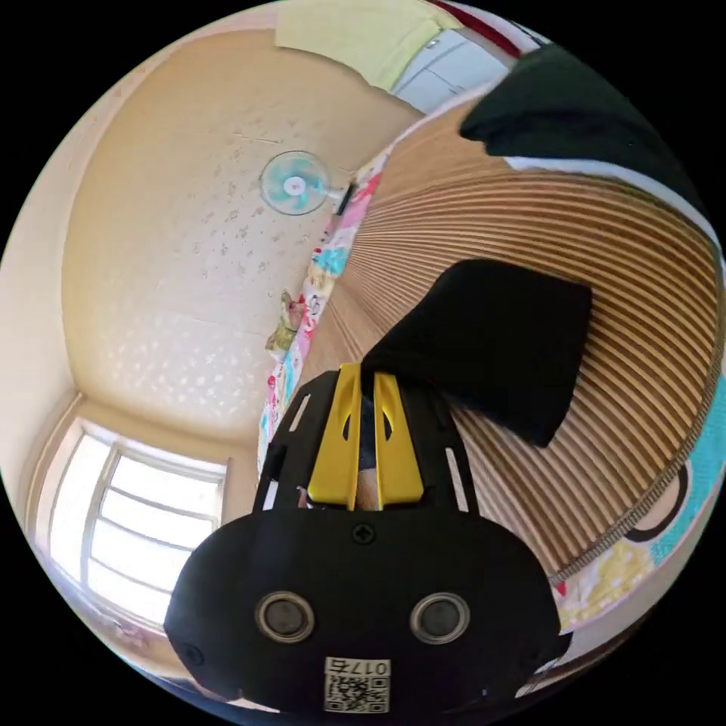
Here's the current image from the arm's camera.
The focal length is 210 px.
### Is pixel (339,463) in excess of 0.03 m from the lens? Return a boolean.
true

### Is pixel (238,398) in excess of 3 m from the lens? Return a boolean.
false

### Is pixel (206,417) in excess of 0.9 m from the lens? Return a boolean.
true

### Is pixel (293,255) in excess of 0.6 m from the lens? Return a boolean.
true

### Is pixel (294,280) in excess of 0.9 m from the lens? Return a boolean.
true

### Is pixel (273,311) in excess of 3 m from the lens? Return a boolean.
false

